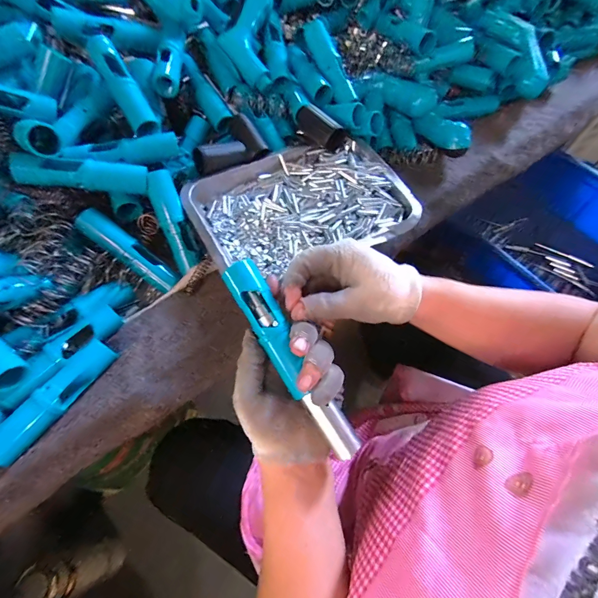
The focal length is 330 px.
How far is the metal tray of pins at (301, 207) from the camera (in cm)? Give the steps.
Edges: (200, 239), (397, 175)
Real size: about 25.2 cm
Size in the image = sqrt((397 - 200)^2 + (239 - 175)^2) = 207 px
Distance = focal length * real size / size in the image = 330 * 25.2 / 207 = 40.2 cm
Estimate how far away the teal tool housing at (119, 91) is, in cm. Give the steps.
Edges: (92, 36), (151, 133)
Real size: about 13.0 cm
Size in the image = sqrt((151 - 92)^2 + (133 - 36)^2) = 114 px
Distance = focal length * real size / size in the image = 330 * 13.0 / 114 = 37.6 cm
